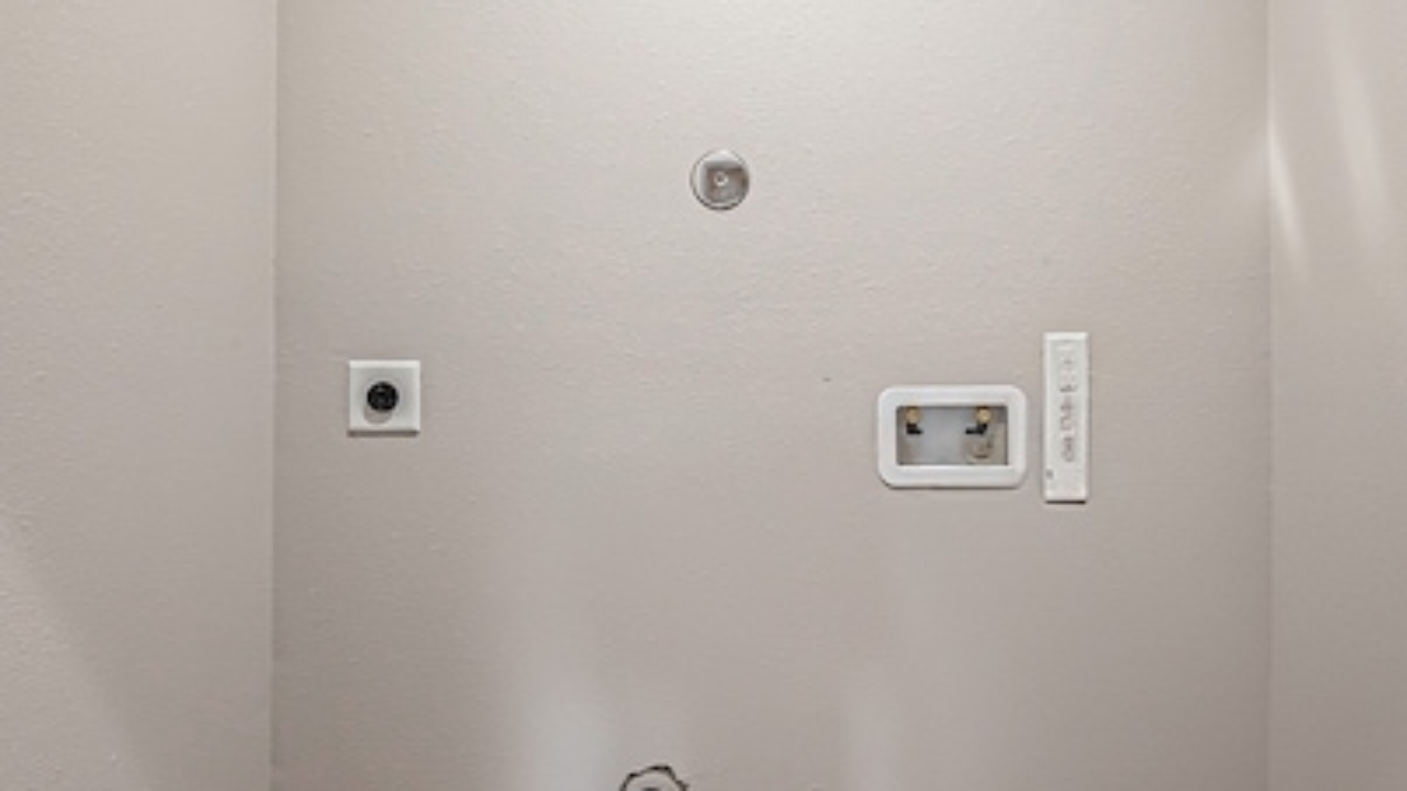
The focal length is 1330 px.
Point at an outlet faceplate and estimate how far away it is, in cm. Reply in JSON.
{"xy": [953, 435], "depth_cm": 209.1}
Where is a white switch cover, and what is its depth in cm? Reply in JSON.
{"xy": [1065, 418], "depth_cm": 208.2}
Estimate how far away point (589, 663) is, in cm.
209.6
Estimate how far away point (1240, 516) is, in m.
2.090
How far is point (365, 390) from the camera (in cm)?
208.3
